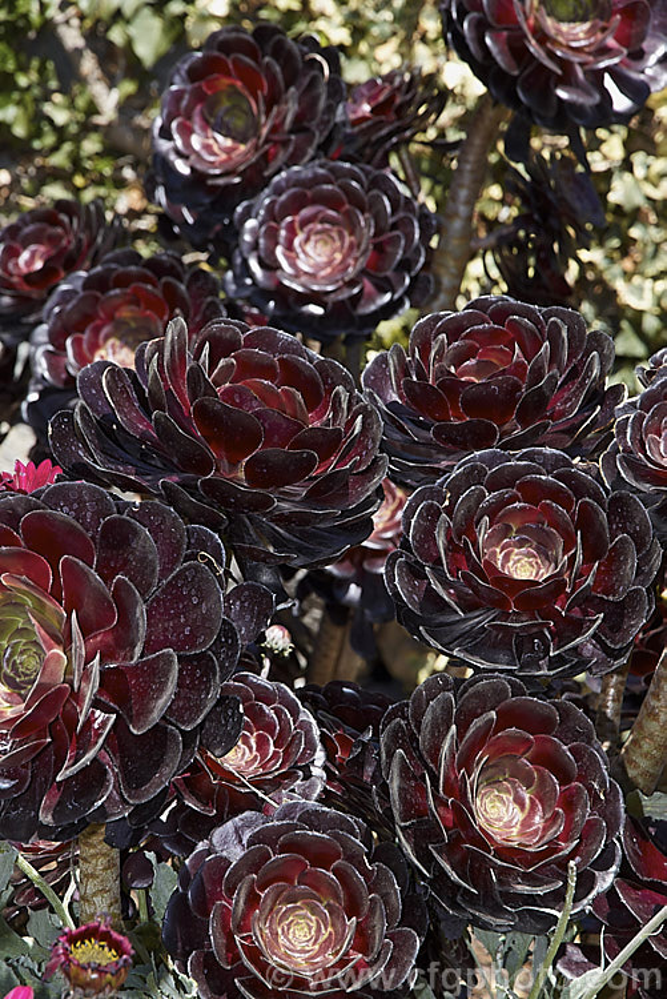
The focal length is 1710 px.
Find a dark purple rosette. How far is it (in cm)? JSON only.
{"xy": [234, 440], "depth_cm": 90.0}
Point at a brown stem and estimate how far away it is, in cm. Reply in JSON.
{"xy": [465, 203], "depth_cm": 134.7}
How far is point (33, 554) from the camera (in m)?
0.838
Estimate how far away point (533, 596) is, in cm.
89.4
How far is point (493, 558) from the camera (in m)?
0.920
